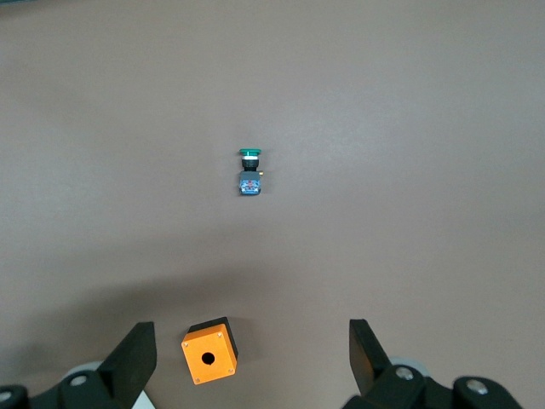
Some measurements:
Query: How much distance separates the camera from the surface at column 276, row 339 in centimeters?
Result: 62 cm
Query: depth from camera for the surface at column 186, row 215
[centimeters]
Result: 59 cm
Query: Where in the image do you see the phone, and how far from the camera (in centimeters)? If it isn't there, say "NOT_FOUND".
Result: NOT_FOUND
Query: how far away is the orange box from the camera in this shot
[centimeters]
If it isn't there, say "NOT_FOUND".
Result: 56 cm
